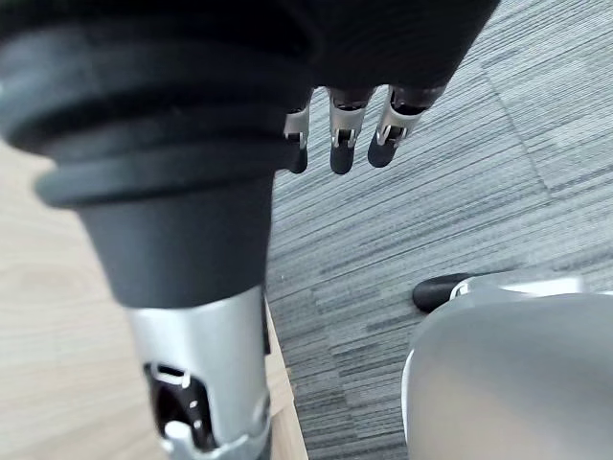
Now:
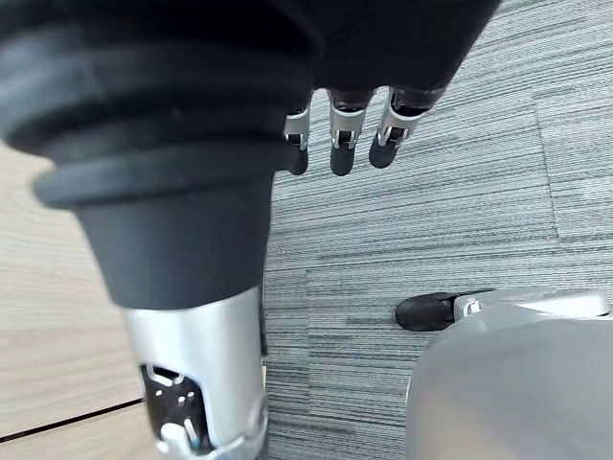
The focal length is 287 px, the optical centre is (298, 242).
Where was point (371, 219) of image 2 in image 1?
[362, 221]
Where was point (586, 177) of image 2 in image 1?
[555, 127]
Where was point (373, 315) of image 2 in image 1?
[392, 315]
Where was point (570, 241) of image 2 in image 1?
[559, 190]
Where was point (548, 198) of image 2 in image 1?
[526, 156]
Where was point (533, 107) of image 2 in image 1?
[485, 76]
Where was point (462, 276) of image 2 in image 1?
[468, 251]
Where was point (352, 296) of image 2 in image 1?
[366, 301]
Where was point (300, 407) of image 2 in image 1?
[347, 434]
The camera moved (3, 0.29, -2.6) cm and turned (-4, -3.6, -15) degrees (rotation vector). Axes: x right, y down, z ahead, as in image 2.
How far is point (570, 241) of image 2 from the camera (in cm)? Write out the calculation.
Same point in image 1: (559, 190)
Lens distortion: small
Without the rotation = (559, 190) rotated by (4, 3.6, 15) degrees = (604, 243)
Disparity in x = 604 - 570 = 34 px
Pixels from centre = 604 - 298 = 306 px
Depth = (focal length * move right - pixels from centre * move ahead) / disparity = (287 * 3 - 306 * (-2.6)) / 34 = (861 - (-795.6)) / 34 = 1656.6 / 34 = 48.7 cm
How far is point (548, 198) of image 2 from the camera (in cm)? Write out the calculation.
Same point in image 1: (526, 156)
Lens distortion: small
Without the rotation = (526, 156) rotated by (4, 3.6, 15) degrees = (580, 198)
Disparity in x = 580 - 548 = 32 px
Pixels from centre = 580 - 298 = 282 px
Depth = (focal length * move right - pixels from centre * move ahead) / disparity = (287 * 3 - 282 * (-2.6)) / 32 = (861 - (-733.2)) / 32 = 1594.2 / 32 = 49.8 cm
